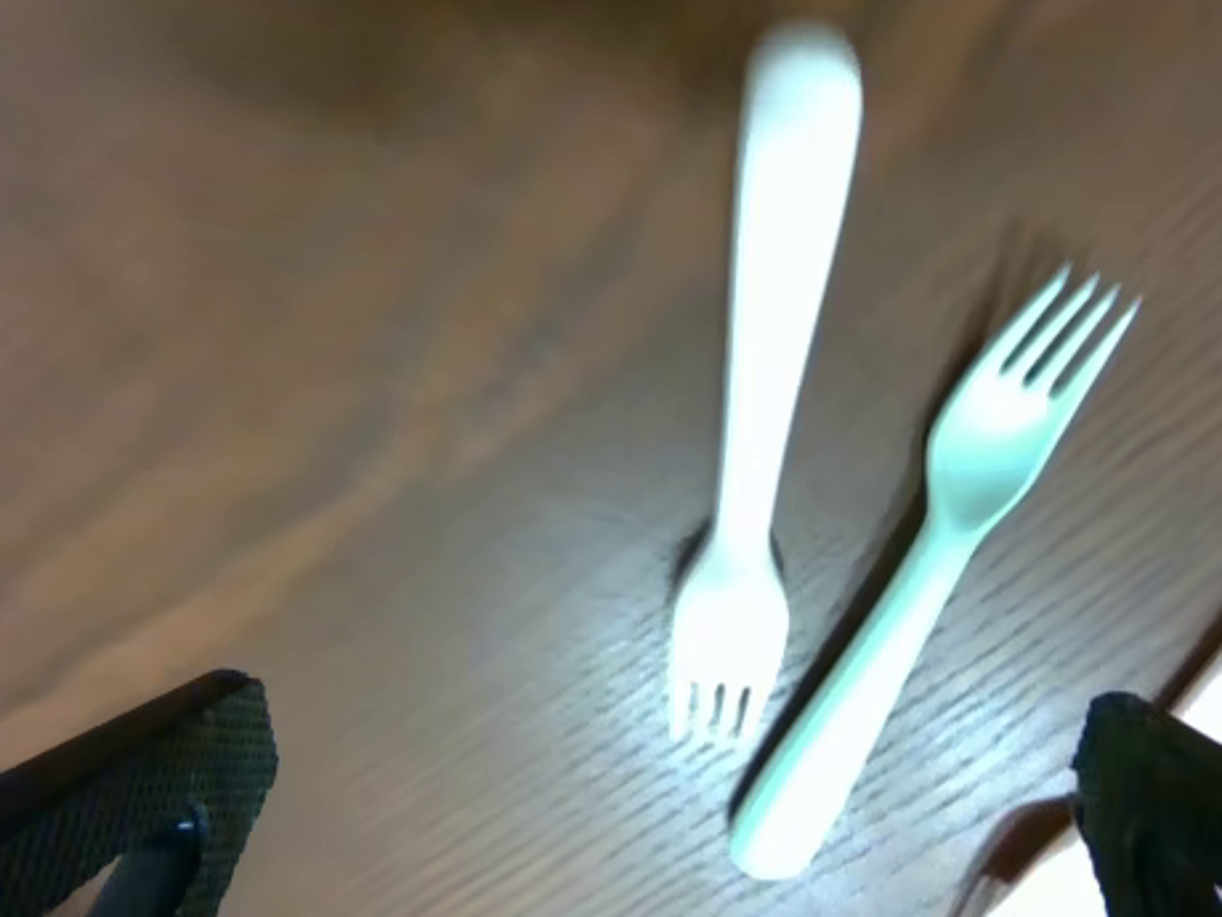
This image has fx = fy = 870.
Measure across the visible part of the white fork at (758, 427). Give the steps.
Physical size: about 16.1 cm
Opposite edges: (715, 740), (814, 24)
Apparent size = sqrt((814 - 715)^2 + (740 - 24)^2) = 723 px
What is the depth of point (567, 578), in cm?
20.3
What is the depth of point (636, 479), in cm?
19.6
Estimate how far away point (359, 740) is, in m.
0.218
